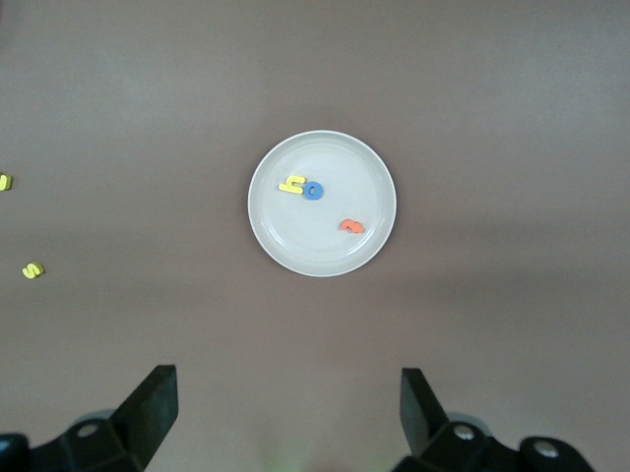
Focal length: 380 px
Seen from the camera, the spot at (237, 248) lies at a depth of 55 centimeters.
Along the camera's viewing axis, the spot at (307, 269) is 54 centimeters out.
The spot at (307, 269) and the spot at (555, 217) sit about 35 centimeters from each other.
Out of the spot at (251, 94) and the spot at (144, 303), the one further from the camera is the spot at (144, 303).
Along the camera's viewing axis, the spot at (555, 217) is 53 centimeters out.
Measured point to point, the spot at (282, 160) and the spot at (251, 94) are 9 centimeters apart.
